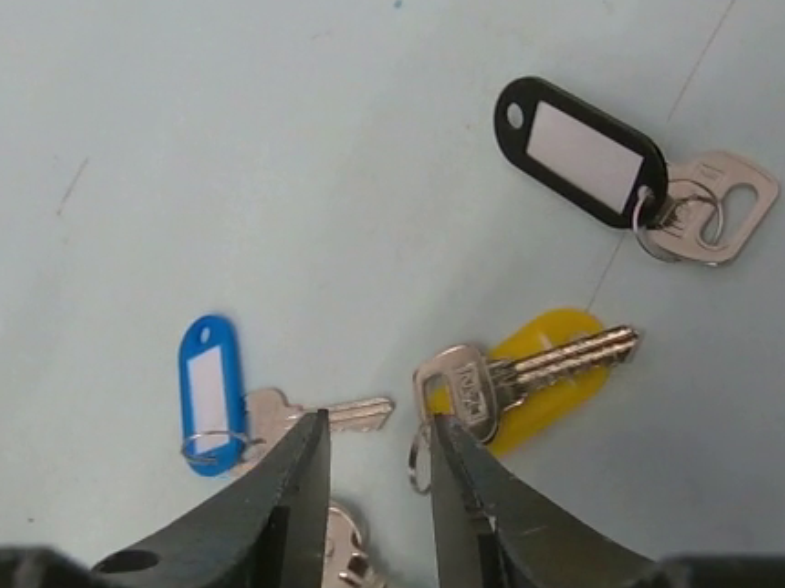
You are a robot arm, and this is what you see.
<question>Want to know: the blue-tagged key at x=207, y=355 or the yellow-tagged key at x=561, y=325, nearer the gripper tips?
[1] the blue-tagged key
[2] the yellow-tagged key</question>
<answer>[2]</answer>
